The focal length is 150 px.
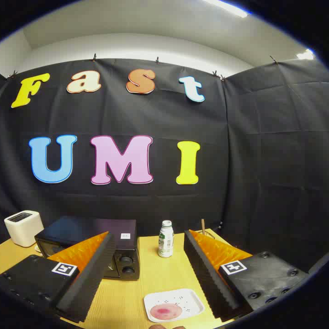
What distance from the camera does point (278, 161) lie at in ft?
2.511

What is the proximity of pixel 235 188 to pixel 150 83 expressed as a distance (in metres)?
1.070

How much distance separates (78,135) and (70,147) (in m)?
0.094

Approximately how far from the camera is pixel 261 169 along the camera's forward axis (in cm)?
87.8

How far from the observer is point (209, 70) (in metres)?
1.128

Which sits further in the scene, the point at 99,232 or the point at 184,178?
the point at 184,178

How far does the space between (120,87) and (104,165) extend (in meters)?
0.604

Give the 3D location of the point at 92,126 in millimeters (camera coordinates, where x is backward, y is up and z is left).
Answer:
(-791, 266, 421)

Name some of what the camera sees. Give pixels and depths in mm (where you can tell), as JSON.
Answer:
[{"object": "black toaster oven", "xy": [93, 228], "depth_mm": 438}, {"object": "white pop-up toaster", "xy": [22, 227]}, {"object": "green label", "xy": [166, 238], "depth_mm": 516}, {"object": "wooden table", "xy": [147, 270], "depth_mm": 420}, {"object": "white tray", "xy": [190, 299]}, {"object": "thin wooden stick", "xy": [203, 226], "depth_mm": 615}]

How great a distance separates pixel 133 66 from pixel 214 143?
906 millimetres

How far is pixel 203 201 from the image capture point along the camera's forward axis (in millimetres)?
1000

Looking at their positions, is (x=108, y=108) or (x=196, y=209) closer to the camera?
(x=108, y=108)

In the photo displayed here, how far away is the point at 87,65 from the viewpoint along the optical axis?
2.535ft

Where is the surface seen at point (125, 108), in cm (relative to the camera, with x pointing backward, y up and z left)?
(-85.6, 40.9, 24.0)

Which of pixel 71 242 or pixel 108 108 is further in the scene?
pixel 108 108

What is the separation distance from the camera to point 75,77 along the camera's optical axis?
2.451 feet

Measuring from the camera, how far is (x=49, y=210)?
673 mm

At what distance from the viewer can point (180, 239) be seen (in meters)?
0.685
